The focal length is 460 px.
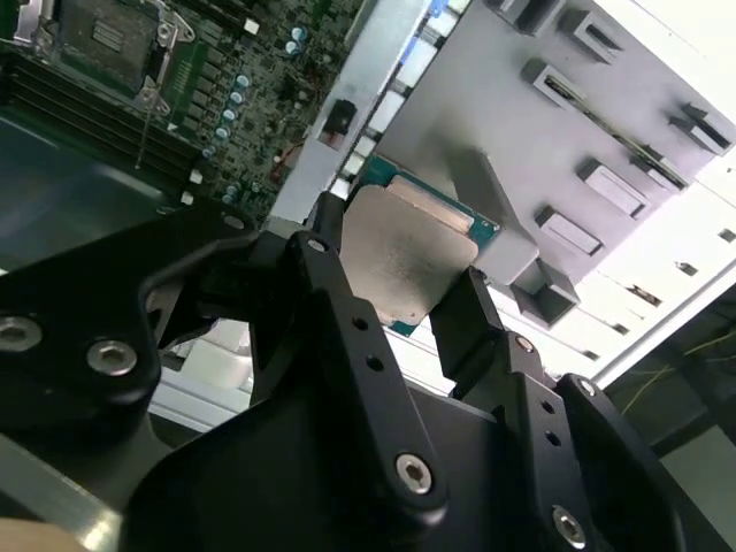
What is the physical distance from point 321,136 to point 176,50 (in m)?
0.191

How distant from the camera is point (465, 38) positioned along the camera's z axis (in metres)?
0.306

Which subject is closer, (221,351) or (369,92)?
(369,92)

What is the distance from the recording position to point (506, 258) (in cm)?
23.6

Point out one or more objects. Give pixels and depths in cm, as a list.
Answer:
- cpu (408, 247): 14.1 cm

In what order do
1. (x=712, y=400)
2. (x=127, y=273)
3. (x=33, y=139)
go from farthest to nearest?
(x=712, y=400), (x=33, y=139), (x=127, y=273)

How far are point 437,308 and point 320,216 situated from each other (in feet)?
0.170

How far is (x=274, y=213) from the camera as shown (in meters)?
0.201

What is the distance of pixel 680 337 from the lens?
1.424 meters

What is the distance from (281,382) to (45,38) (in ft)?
1.114

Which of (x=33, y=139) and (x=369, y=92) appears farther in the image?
(x=33, y=139)

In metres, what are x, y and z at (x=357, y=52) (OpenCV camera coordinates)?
(-0.003, -0.081, 0.165)

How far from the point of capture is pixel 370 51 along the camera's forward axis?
0.541 feet

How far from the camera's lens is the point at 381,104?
33.5 centimetres

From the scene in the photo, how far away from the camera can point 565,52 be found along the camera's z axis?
30.7 cm

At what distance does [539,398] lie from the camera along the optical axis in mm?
94

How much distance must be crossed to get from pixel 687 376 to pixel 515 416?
171.8cm

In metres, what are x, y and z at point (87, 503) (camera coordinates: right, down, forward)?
(-0.032, 0.026, 0.052)
